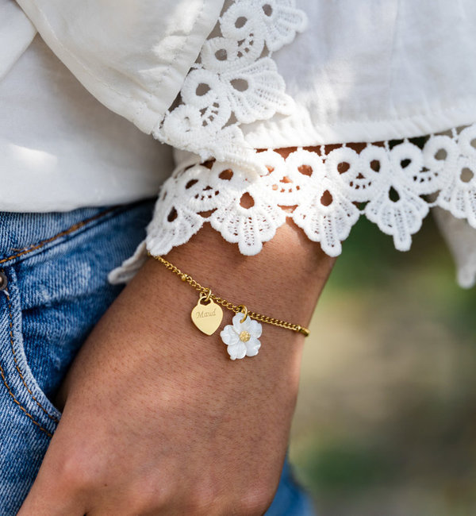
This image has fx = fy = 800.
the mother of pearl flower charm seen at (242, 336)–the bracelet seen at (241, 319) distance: 6 millimeters.
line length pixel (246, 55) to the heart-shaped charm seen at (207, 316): 81 millimeters.
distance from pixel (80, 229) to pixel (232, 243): 61 millimeters.
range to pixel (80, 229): 280 millimeters.
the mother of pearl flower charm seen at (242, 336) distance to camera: 247 millimeters.
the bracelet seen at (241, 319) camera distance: 250 millimeters.
